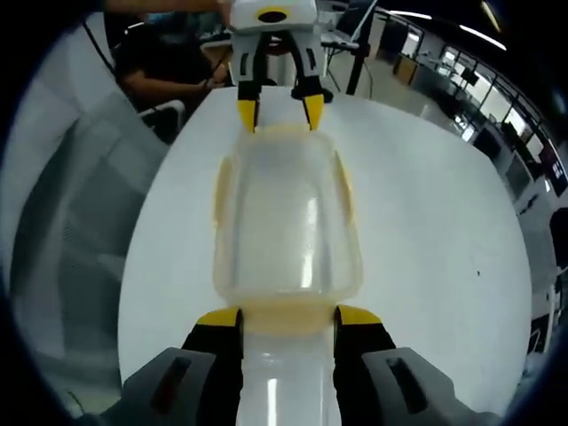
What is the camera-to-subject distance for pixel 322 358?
6.21 inches

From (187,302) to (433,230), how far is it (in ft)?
1.206

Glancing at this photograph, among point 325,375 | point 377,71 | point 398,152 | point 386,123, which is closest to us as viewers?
point 325,375

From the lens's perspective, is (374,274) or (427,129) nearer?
(374,274)

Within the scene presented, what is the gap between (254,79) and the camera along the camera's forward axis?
15.8 cm

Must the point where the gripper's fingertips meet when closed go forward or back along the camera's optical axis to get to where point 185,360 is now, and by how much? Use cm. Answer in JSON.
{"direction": "back", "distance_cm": 8.0}

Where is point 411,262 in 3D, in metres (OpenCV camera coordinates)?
(0.172, 0.061, 0.214)

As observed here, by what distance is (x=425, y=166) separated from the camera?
31.6 cm

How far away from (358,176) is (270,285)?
0.213m

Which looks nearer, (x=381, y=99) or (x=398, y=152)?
(x=398, y=152)

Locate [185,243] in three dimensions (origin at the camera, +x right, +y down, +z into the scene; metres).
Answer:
(-0.126, 0.031, 0.207)

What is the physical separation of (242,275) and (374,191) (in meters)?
0.221

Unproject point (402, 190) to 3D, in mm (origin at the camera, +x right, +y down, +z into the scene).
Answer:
(195, -47, 272)

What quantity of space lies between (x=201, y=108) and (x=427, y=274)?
0.545 meters

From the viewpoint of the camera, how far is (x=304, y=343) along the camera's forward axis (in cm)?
16.5

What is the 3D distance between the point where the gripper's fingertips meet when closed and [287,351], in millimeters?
91

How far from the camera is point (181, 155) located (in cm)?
27.6

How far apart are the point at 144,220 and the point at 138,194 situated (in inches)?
2.67

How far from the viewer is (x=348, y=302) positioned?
182mm

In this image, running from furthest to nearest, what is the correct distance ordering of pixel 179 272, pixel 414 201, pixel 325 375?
pixel 414 201
pixel 179 272
pixel 325 375

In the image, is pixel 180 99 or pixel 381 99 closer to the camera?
pixel 180 99

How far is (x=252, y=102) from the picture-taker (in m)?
0.174

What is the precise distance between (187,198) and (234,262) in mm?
128

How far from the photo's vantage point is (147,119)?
544 mm

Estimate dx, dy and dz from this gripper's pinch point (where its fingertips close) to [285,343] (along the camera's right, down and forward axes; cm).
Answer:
(-1.3, 7.4, 3.7)

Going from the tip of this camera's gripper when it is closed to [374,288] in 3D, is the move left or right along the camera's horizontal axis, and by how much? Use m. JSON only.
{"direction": "right", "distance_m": 0.093}

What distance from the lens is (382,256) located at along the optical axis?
21.6cm
